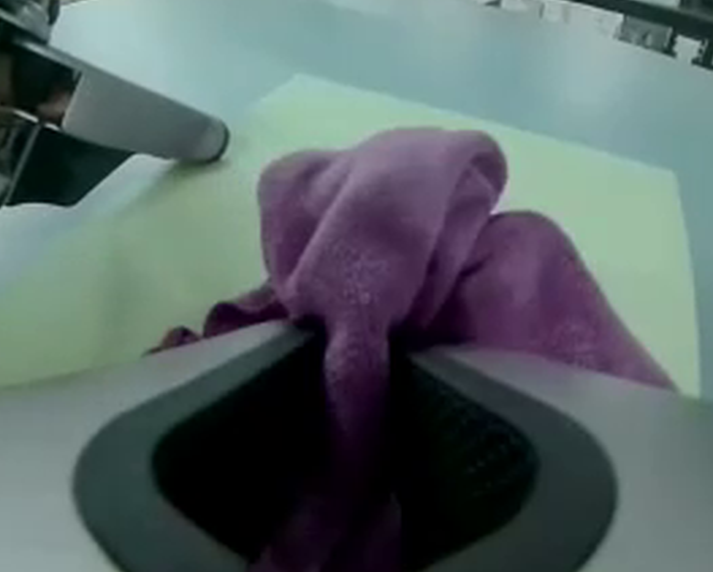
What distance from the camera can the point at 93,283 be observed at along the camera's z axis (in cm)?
15.6

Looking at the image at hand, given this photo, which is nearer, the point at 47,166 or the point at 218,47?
the point at 47,166

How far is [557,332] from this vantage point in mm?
115

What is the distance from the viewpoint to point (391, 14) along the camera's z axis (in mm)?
493

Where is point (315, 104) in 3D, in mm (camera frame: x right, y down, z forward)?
(-25, -107, 228)

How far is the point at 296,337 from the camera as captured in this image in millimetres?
103

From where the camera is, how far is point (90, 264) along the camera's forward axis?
0.529 ft

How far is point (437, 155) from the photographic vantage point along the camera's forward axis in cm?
10.7

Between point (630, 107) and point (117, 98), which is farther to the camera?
point (630, 107)

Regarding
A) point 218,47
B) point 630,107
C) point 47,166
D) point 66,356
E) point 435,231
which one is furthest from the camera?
point 218,47

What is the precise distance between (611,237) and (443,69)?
0.968 ft

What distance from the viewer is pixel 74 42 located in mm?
436

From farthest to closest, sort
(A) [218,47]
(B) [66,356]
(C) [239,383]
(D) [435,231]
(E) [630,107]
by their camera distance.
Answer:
(A) [218,47] > (E) [630,107] > (B) [66,356] > (D) [435,231] > (C) [239,383]

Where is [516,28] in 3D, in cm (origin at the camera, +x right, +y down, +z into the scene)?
(22.7, -33.2, 45.6)

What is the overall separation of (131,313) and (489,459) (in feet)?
0.424

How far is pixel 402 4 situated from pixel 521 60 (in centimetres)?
26.3

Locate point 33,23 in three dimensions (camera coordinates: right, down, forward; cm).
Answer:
(-14.9, -10.4, 12.7)

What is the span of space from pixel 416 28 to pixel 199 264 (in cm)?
45.8

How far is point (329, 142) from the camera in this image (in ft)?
0.676

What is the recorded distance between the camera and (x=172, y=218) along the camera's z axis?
0.177 meters

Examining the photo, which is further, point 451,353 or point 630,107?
point 630,107

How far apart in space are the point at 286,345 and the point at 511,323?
0.196 ft

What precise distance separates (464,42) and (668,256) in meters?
0.389
